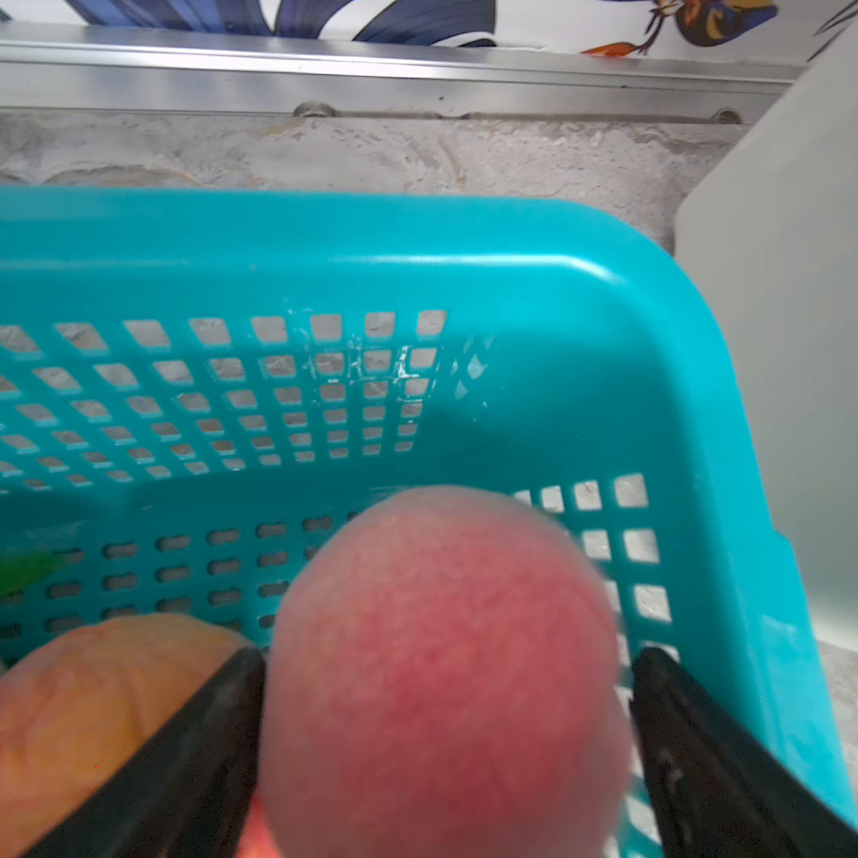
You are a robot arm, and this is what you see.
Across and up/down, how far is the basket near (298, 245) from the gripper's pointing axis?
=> Go 2.5 cm to the left and 7.5 cm up.
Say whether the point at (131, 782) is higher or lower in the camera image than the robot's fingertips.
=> In the camera image, the point at (131, 782) appears lower than the robot's fingertips.
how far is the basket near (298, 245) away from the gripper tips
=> 8.1 cm away.
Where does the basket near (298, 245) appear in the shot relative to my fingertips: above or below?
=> In the shot, the basket near (298, 245) is above the fingertips.
